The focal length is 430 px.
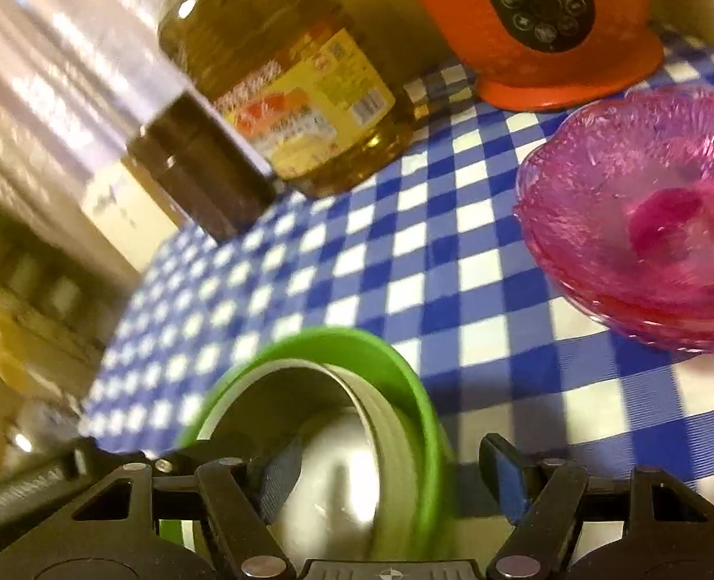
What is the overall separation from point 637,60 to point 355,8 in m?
0.33

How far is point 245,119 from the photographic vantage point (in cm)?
39.1

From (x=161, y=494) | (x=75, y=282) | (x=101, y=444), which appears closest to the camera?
(x=161, y=494)

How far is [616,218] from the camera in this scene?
0.685 ft

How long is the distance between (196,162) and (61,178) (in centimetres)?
160.9

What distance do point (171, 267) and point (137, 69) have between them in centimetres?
112.5

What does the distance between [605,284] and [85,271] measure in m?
2.46

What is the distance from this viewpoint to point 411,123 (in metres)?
0.44

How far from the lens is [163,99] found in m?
1.37

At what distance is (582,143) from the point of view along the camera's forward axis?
217mm

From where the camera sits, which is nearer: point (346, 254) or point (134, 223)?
point (346, 254)

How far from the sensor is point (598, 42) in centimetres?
26.2

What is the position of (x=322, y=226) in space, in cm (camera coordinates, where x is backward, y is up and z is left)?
(-42.5, 6.2, 3.4)

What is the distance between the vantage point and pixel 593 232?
201 millimetres

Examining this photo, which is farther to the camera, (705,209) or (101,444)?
(101,444)

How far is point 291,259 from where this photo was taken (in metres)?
0.42

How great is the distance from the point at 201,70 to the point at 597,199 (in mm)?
355

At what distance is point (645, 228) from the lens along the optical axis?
0.653 feet

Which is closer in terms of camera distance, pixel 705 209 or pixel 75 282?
pixel 705 209

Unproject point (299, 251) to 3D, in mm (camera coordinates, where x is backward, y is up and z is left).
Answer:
(-422, 38, 56)

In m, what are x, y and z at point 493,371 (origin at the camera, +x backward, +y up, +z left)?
(-0.214, -0.041, -0.071)

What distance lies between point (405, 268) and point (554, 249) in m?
0.14

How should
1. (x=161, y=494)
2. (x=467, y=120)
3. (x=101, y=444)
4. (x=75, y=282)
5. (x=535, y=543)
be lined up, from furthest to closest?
(x=75, y=282) → (x=101, y=444) → (x=467, y=120) → (x=161, y=494) → (x=535, y=543)
